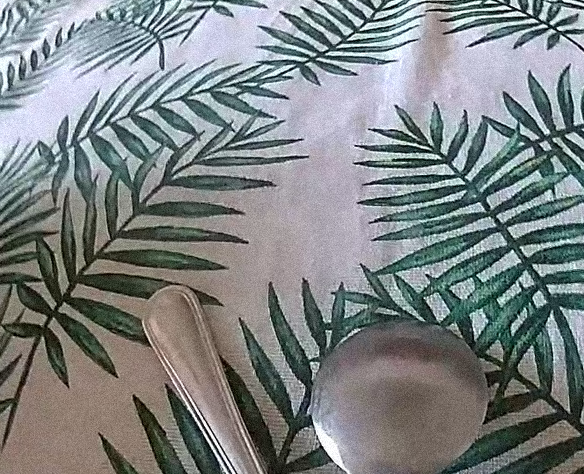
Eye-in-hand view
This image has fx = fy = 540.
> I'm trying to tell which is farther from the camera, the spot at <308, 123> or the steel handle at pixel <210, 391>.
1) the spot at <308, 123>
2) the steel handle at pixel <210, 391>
1) the spot at <308, 123>
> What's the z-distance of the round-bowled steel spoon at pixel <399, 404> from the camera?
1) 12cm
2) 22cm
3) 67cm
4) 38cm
1) 12cm
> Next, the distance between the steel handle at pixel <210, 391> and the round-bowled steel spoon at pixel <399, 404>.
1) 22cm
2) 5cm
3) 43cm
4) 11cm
2) 5cm
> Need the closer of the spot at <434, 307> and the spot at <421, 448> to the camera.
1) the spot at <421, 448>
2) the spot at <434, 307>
1) the spot at <421, 448>
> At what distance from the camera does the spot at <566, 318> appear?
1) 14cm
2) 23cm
1) 14cm
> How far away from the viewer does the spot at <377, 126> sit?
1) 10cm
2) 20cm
2) 20cm
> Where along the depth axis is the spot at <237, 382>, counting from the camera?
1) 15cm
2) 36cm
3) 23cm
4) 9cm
1) 15cm
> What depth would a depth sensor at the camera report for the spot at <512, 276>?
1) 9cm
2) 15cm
2) 15cm
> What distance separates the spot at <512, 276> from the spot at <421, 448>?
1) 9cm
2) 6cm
2) 6cm
